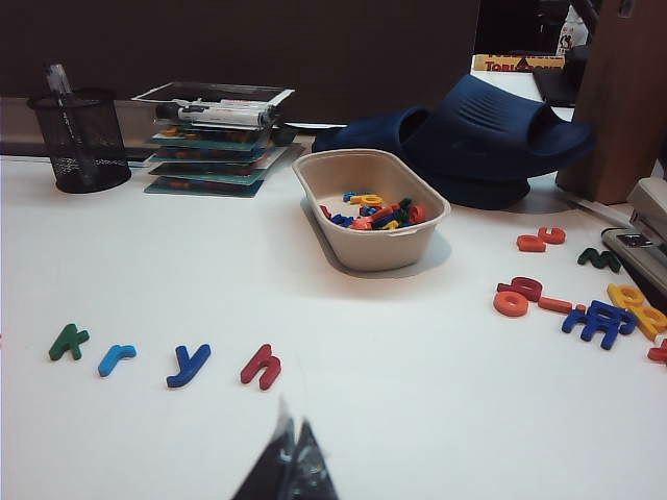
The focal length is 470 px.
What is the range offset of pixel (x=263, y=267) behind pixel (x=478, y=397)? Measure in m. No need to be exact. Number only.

0.12

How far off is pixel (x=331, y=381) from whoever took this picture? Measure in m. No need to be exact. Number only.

0.30

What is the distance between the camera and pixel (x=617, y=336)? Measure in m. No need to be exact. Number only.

0.33

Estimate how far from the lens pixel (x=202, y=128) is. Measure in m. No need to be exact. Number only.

0.58

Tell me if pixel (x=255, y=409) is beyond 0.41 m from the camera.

nope

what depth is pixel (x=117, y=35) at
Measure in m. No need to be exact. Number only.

0.67

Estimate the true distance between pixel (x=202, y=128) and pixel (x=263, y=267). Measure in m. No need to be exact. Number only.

0.25

